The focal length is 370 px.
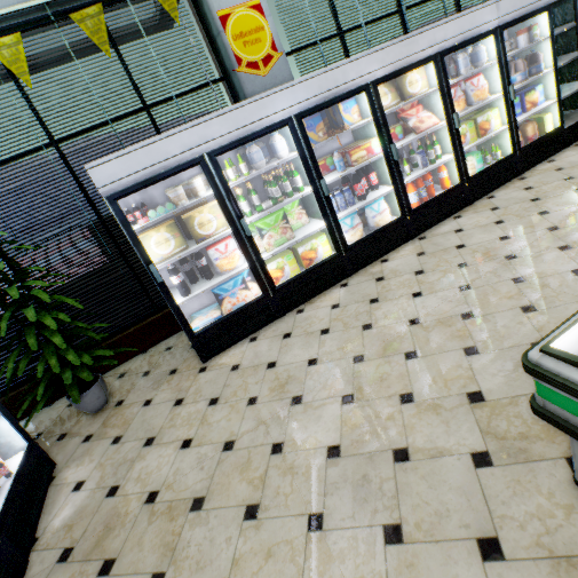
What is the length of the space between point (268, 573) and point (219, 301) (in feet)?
8.47

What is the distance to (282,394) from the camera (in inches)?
126

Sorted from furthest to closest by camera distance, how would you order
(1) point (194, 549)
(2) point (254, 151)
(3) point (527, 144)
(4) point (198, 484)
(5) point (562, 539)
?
(3) point (527, 144), (2) point (254, 151), (4) point (198, 484), (1) point (194, 549), (5) point (562, 539)

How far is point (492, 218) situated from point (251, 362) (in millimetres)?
3363

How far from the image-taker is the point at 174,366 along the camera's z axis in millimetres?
4341

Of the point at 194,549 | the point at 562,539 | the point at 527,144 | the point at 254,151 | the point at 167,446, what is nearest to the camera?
the point at 562,539

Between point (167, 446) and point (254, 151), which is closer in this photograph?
point (167, 446)

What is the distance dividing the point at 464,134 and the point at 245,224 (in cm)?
330

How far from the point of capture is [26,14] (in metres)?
3.58

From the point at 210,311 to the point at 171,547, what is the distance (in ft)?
7.98

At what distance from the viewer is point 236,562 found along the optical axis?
85.0 inches

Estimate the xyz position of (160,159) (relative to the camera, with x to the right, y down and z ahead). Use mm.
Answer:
(-1207, -1227, 3375)

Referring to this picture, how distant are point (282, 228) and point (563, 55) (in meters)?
5.63

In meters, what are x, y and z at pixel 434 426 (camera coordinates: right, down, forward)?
(0.91, 0.85, 2.37)

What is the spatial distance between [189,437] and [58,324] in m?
2.16

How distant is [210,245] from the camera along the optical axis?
408 centimetres

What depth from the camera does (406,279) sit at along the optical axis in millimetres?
3972

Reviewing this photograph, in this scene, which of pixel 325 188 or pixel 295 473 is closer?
pixel 295 473

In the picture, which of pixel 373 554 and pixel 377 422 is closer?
pixel 373 554

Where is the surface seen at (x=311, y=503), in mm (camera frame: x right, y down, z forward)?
(135, 1255, 2270)

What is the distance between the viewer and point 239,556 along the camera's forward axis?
2.18m

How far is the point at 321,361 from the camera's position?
3368 mm

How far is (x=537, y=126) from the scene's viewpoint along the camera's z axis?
17.6ft
